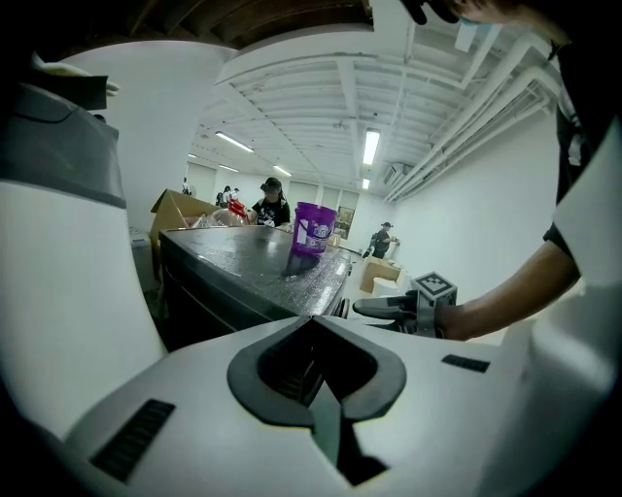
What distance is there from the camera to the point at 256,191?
4.885m

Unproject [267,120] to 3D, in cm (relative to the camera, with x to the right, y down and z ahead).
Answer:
(-80.6, -244.2, 225.7)

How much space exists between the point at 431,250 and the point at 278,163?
16.246 feet

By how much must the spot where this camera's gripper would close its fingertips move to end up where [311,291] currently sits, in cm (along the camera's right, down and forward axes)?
(-0.5, 3.0, 15.9)

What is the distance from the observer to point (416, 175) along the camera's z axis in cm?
241.9

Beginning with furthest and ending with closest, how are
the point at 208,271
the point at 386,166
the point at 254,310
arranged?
the point at 386,166 → the point at 208,271 → the point at 254,310

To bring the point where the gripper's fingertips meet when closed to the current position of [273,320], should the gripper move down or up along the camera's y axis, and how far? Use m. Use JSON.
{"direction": "down", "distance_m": 0.062}

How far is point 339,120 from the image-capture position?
1675mm

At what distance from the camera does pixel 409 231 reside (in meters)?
3.153

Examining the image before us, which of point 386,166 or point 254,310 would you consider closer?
point 254,310

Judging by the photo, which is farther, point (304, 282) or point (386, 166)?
point (386, 166)

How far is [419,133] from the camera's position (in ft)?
5.186

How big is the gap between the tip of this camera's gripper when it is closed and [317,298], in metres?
0.146

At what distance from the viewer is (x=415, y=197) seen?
3.249 m

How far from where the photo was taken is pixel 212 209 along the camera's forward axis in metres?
1.133

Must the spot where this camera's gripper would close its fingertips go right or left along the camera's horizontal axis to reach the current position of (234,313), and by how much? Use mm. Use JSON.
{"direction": "left", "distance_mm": 147}

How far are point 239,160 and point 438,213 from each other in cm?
593.0

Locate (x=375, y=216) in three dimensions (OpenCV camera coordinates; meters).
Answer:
(2.221, -1.023, 4.652)

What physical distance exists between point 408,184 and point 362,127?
75.94 inches

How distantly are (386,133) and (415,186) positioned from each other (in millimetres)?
2125

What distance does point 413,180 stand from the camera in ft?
8.593

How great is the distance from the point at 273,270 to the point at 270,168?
17.783 ft

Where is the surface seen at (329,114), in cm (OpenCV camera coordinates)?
(31.9, -210.0, 183.0)

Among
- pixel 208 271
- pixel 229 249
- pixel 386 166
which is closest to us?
pixel 208 271

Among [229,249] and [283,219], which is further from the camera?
[283,219]

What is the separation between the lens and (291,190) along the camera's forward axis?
16.310 ft

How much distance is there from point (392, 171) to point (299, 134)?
223.2 cm
